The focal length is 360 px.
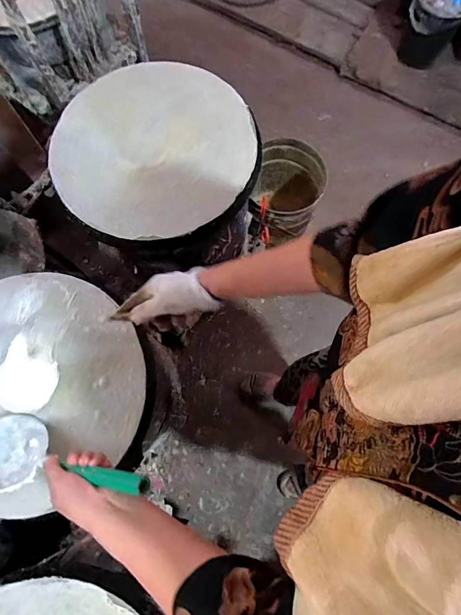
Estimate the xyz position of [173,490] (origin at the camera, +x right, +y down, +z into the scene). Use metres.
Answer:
(-0.216, 0.692, 1.333)

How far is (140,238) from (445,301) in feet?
1.76

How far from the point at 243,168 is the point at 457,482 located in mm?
612

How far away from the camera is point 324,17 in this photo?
1.68 meters

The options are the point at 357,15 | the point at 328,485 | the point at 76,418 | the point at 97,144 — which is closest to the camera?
the point at 328,485

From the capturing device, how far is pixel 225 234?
2.536ft

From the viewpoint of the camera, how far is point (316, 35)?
167.9cm

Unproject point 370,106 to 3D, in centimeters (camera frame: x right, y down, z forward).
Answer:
(61.0, -87.3, 166.2)

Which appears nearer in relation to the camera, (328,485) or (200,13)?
(328,485)

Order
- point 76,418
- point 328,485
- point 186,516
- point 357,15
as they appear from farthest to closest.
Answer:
point 357,15 > point 186,516 > point 76,418 > point 328,485

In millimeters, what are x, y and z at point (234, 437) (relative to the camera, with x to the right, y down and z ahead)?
(14, 503, 1372)

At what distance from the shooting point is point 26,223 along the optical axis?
2.514 ft

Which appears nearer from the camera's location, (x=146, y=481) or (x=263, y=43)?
(x=146, y=481)

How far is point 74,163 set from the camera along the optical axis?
682 mm

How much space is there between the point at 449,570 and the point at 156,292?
17.30 inches

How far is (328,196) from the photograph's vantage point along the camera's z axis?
1659 mm

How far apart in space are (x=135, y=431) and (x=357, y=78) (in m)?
1.77

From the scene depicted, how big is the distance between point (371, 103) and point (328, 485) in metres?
1.81

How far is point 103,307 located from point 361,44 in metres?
1.71

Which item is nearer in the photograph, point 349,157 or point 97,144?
point 97,144

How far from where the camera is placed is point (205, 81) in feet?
2.44

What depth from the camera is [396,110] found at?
1667 millimetres

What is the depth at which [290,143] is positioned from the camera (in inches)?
51.66
